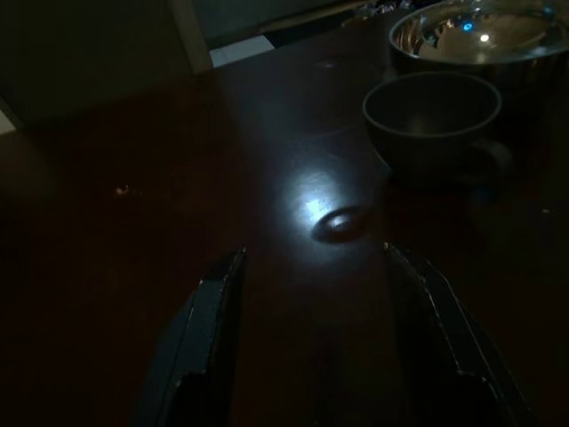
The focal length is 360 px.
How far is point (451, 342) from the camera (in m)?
0.070
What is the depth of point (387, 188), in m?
0.300
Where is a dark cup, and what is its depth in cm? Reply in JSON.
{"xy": [429, 120], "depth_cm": 31.9}
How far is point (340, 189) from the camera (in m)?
0.310
